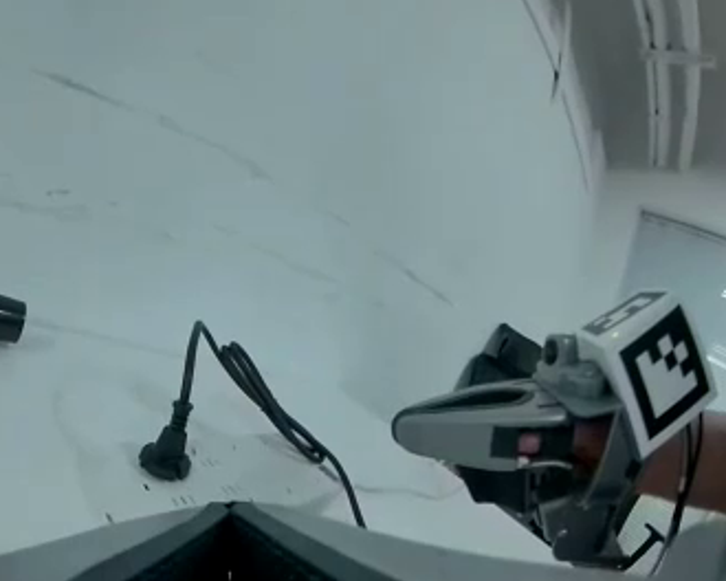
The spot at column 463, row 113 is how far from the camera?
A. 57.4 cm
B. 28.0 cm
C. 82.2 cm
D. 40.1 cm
C
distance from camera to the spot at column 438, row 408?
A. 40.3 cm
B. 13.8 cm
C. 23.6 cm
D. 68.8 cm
C
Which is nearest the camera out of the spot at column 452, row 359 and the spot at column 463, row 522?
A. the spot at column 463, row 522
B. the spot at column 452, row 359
A
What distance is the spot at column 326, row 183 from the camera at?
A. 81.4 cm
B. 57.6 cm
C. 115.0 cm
B
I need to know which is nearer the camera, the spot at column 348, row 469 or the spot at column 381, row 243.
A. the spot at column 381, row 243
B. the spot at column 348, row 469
B
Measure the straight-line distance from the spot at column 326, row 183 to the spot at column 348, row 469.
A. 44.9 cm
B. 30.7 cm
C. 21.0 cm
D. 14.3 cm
A
